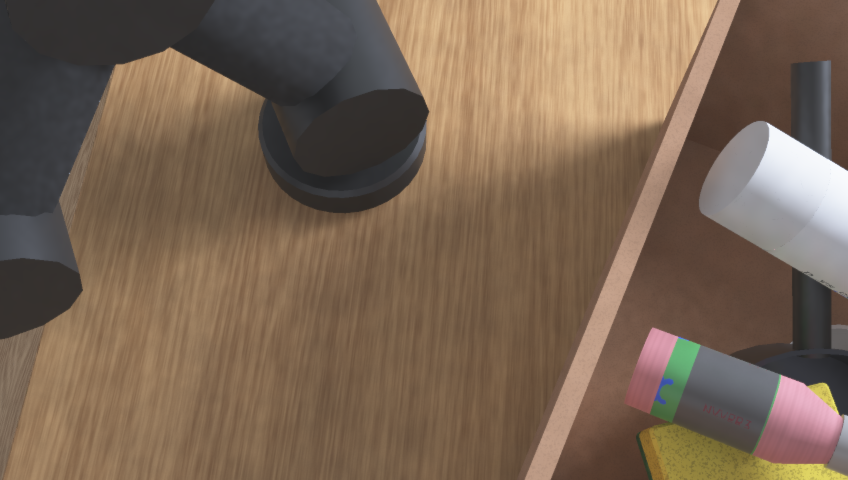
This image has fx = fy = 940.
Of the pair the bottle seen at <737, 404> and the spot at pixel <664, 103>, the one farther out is the spot at pixel <664, 103>.
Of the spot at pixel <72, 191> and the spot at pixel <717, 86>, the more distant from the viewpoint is the spot at pixel <72, 191>.
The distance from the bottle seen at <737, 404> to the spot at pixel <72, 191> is 135.7 centimetres.
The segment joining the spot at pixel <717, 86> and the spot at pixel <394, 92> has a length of 25.3 centimetres.
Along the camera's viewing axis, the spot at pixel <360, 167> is 71.5 centimetres out.
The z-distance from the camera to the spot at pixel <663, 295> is 72.7 centimetres.
